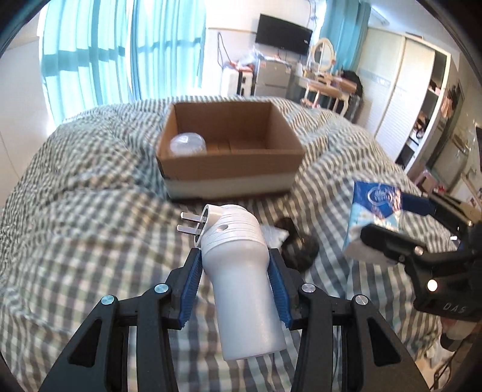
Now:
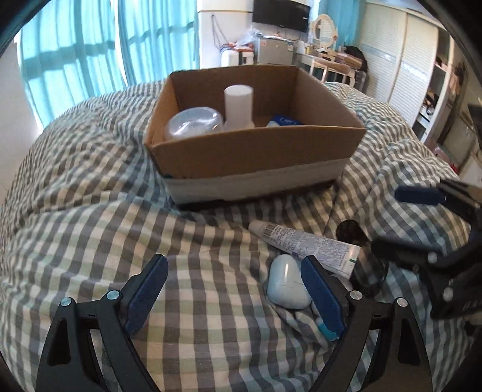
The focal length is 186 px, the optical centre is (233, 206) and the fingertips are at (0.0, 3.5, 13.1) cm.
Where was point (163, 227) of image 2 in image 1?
[161, 209]
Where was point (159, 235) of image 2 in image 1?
[158, 213]
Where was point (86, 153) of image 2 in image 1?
[108, 155]
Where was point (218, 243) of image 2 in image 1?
[194, 223]
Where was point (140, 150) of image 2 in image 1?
[147, 158]
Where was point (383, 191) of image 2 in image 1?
[326, 199]
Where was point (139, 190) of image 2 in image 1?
[146, 185]
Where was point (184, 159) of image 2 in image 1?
[179, 168]
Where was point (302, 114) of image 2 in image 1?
[271, 141]
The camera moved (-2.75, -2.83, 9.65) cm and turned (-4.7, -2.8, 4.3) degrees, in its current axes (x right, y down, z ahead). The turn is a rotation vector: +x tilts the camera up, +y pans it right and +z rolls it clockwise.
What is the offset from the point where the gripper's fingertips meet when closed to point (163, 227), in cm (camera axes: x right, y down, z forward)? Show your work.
Match in image 1: (161, 209)
Lens distortion: small
Corrected for the turn = (161, 209) rotated by (4.7, 2.8, -4.3) degrees = (171, 199)
Shift in y = 199 − 227 = -28 px
Pixels from centre = 199 − 206 = -7 px
Depth = (focal length × move down − pixels from centre × move ahead) / shift = (186 × (-2.83) − (-7) × 9.65) / (-28) = (-526.38 − (-67.55)) / (-28) = -458.83 / (-28) = 16.4 cm
Right of the camera ≈ -6.5 cm
Down from the camera ≈ 2.0 cm
Offset = (right, down, depth) − fingertips = (-6.5, 2.0, 16.4) − (0.0, 3.5, 13.1) = (-6.5, -1.5, 3.3) cm
Between the fingers? no
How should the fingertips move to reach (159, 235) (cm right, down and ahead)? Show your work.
Match in image 1: (158, 213)
Lens distortion: small
Corrected for the turn = (158, 213) rotated by (4.7, 2.8, -4.3) degrees = (169, 203)
Shift in y = 203 − 235 = -32 px
Pixels from centre = 203 − 206 = -3 px
Depth = (focal length × move down − pixels from centre × move ahead) / shift = (186 × (-2.83) − (-3) × 9.65) / (-32) = (-526.38 − (-28.95)) / (-32) = -497.43 / (-32) = 15.5 cm
Right of the camera ≈ -6.6 cm
Down from the camera ≈ 2.6 cm
Offset = (right, down, depth) − fingertips = (-6.6, 2.6, 15.5) − (0.0, 3.5, 13.1) = (-6.6, -0.9, 2.4) cm
Between the fingers? no
